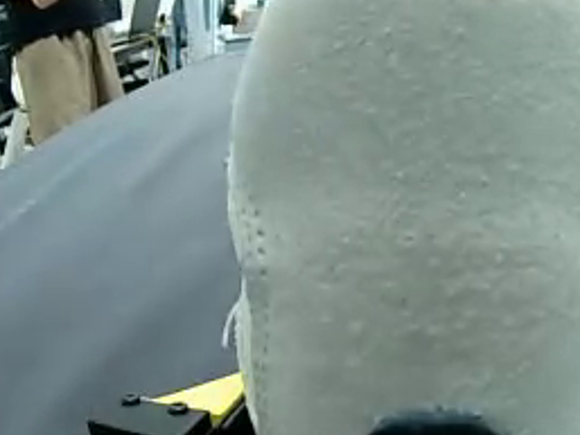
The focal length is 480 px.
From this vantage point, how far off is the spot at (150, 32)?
From where the picture was taken, the spot at (150, 32) is about 2257 millimetres away.
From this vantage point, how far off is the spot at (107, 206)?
From where the picture was taken, the spot at (107, 206) is about 304 millimetres away.
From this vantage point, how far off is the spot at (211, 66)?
From where the picture was taken, the spot at (211, 66) is about 813 millimetres away.
